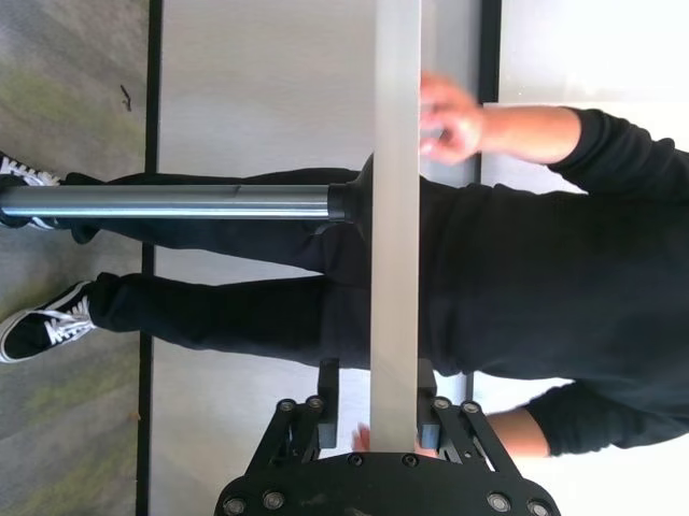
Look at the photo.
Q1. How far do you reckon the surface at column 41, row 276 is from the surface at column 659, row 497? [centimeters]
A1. Straight line: 162.5 centimeters.

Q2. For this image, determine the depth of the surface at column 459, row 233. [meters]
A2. The depth is 0.640 meters.

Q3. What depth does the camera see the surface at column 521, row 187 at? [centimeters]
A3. It's roughly 115.8 centimeters from the lens.

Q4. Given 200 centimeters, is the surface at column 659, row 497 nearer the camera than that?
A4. Yep

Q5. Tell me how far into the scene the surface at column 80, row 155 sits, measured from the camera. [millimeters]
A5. I'd say 1022 millimeters.

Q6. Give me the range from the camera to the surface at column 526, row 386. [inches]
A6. The surface at column 526, row 386 sits about 45.3 inches away.

